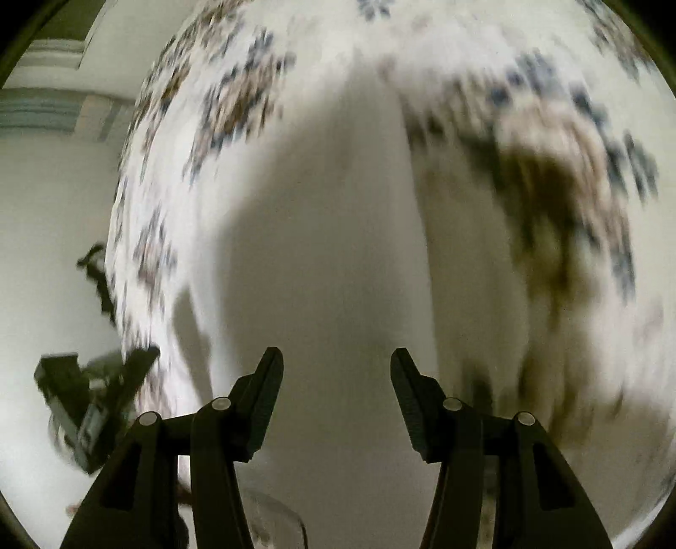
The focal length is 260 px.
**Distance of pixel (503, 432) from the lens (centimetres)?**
It's about 6 centimetres away.

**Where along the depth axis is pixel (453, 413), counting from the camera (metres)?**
Close to 0.06 metres.

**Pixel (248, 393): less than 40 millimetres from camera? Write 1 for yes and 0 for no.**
0

